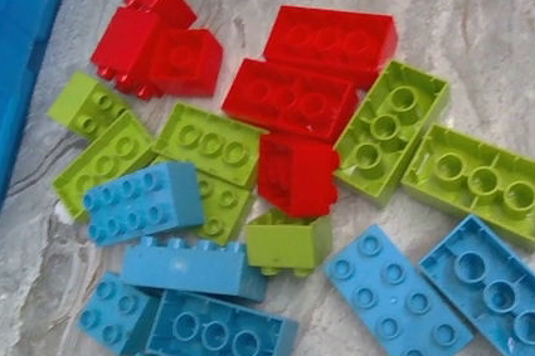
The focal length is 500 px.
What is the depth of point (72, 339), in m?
0.27
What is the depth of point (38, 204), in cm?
30.4
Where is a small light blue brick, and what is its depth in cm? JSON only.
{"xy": [155, 199], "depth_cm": 23.7}
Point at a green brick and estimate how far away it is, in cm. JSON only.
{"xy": [378, 142], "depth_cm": 23.4}
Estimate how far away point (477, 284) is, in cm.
20.1
